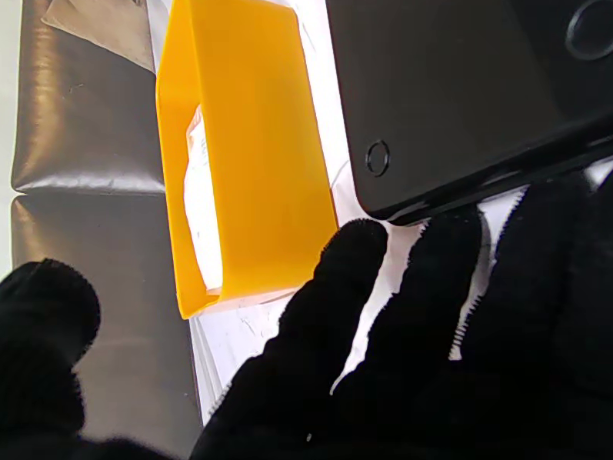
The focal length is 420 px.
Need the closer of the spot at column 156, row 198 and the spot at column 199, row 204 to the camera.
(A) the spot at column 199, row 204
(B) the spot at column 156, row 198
(A) the spot at column 199, row 204
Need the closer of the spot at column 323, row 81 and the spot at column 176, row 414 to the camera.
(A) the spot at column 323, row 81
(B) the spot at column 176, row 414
(A) the spot at column 323, row 81
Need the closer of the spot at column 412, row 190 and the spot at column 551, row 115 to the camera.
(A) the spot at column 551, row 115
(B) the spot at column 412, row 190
(A) the spot at column 551, row 115
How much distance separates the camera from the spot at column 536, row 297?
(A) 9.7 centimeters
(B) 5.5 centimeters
(A) 9.7 centimeters
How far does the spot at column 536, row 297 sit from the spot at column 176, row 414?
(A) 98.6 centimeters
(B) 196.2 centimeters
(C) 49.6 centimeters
(C) 49.6 centimeters
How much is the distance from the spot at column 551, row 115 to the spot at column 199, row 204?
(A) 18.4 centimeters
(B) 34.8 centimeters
(A) 18.4 centimeters
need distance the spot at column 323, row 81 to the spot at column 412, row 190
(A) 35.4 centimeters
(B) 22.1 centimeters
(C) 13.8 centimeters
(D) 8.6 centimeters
(D) 8.6 centimeters
